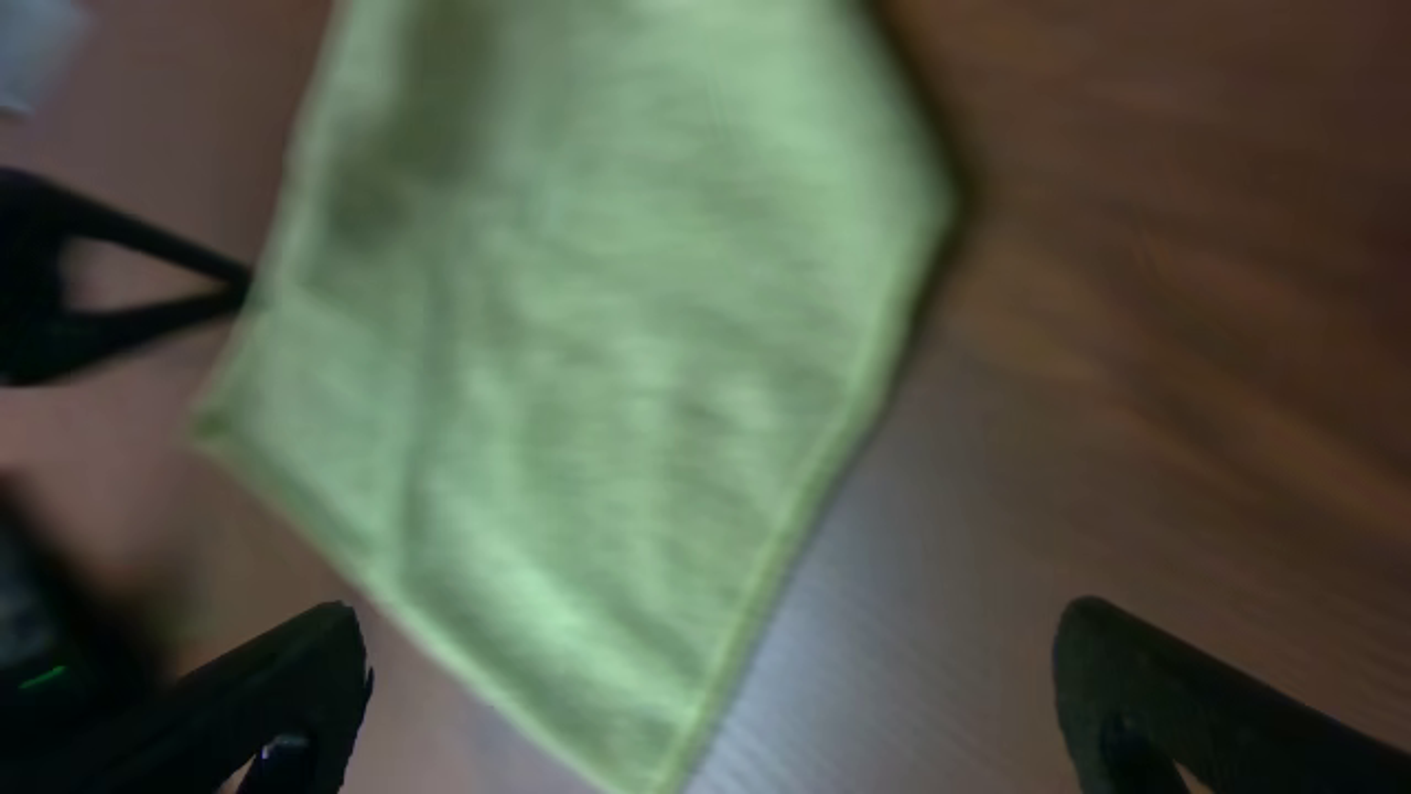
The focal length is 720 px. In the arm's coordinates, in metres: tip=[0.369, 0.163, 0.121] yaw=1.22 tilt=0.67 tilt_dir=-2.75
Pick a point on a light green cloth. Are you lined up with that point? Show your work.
Light green cloth: at (614, 208)
Going straight down, the gripper lands at: (911, 529)
Error right in the picture ≈ -0.106 m
Error up in the picture ≈ 0.110 m
Picture right, in the arm's axes = (cos(yaw), sin(yaw)) = (cos(1.22), sin(1.22)) = (0.344, 0.939)
Picture up, in the arm's axes = (-sin(yaw), cos(yaw)) = (-0.939, 0.344)
Move = error right × picture right + error up × picture up = -0.106 × (0.344, 0.939) + 0.110 × (-0.939, 0.344) = (-0.140, -0.062) m
Goal = tip + move = (0.369, 0.163) + (-0.140, -0.062) = (0.229, 0.101) m
Distance to move = √((-0.140)² + (-0.062)²) = 0.153 m
Lined up (within 0.02 m)? 0.153 ≥ 0.02, so no
